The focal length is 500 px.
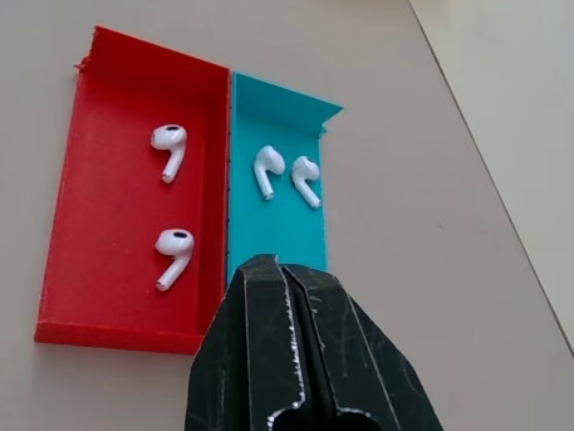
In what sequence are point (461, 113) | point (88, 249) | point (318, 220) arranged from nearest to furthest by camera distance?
point (88, 249)
point (318, 220)
point (461, 113)

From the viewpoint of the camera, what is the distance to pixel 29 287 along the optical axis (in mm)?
202

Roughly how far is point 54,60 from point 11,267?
0.119 m

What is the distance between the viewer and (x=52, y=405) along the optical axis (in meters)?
0.187

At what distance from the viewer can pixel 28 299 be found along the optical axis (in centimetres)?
20.0

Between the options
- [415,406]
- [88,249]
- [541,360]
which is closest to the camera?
[415,406]

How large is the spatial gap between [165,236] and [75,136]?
70mm

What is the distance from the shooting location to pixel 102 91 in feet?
0.856

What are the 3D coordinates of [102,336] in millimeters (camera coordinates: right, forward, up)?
(-77, 197, -50)

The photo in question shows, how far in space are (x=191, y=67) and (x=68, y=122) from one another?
0.234 ft

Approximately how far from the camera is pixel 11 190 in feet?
0.712

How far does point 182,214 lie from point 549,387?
0.275m

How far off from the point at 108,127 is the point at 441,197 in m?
0.239

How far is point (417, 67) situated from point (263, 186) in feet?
0.739

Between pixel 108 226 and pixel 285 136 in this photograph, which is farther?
pixel 285 136

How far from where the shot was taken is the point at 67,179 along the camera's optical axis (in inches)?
9.09

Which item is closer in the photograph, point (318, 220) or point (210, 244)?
point (210, 244)

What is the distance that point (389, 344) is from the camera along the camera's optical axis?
0.224ft

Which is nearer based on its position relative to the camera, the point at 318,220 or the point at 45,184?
the point at 45,184

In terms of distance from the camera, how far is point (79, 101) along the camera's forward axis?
9.89 inches

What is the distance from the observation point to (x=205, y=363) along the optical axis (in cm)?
6.4

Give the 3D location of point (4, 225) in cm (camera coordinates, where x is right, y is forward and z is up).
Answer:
(-12.5, 20.9, -0.4)

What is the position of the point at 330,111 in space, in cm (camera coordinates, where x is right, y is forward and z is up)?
(2.7, 31.8, 6.5)
